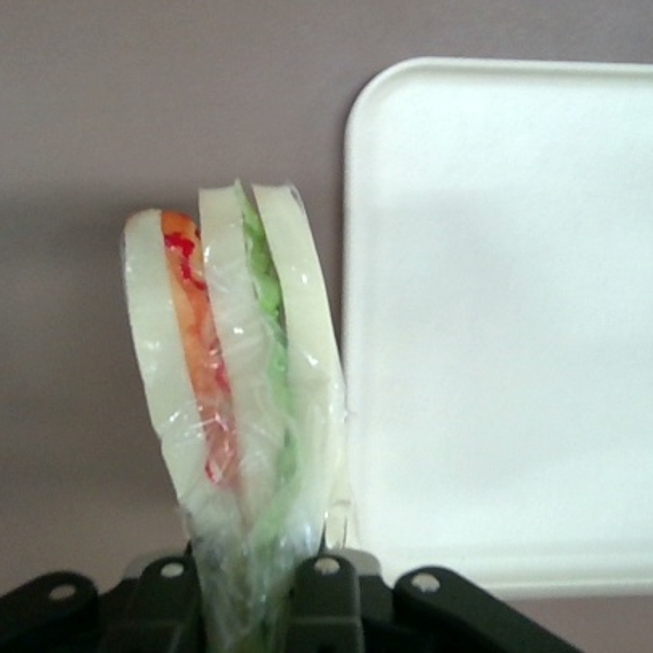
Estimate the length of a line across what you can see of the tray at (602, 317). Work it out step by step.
Real size ~ 27.7 cm
Edges: (600, 65), (600, 594)
Size in the image = 594 - 65 = 529 px
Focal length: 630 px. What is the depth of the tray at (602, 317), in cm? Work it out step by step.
Depth = focal length * real size / size in the image = 630 * 27.7 / 529 = 33.0 cm
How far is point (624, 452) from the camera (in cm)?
32.6
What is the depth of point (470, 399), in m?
0.314
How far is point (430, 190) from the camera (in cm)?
29.4
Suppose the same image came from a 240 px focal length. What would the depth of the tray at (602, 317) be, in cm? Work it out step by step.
Depth = focal length * real size / size in the image = 240 * 27.7 / 529 = 12.6 cm
